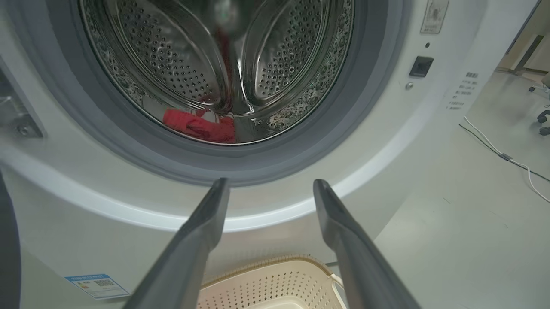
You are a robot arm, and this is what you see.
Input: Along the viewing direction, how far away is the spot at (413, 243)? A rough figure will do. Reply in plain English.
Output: Close to 0.56m.
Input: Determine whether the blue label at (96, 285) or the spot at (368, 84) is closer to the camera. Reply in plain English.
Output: Going with the spot at (368, 84).
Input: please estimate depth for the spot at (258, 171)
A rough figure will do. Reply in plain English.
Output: That's 0.26m.
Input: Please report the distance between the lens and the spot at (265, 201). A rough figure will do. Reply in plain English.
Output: The camera is 0.30m from the spot at (265, 201).
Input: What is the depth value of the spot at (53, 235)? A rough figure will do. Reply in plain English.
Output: That's 0.24m.
